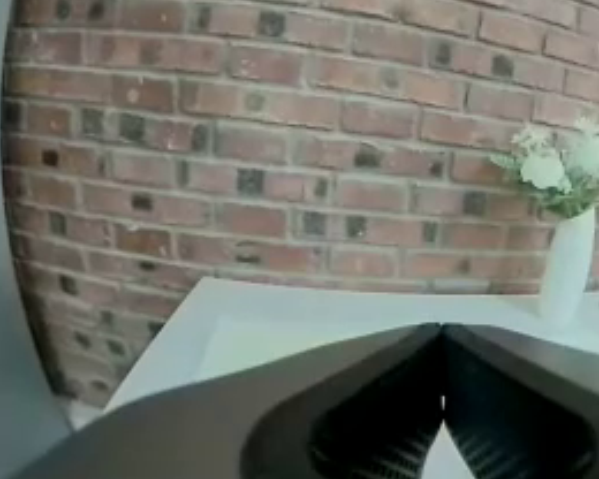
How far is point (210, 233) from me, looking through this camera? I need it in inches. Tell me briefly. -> Around 23.7 inches.
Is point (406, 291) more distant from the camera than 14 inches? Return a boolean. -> True
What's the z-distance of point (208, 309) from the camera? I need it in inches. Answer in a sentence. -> That's 21.6 inches.
